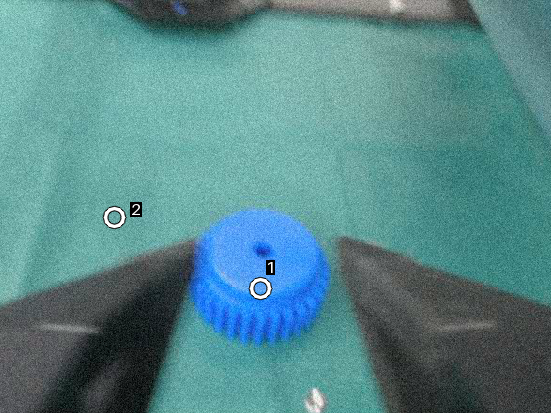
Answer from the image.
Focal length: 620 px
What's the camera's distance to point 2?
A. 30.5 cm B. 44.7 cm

B

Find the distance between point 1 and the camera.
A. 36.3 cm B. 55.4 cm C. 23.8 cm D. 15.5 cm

A

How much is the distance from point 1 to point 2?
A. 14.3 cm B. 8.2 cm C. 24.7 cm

A

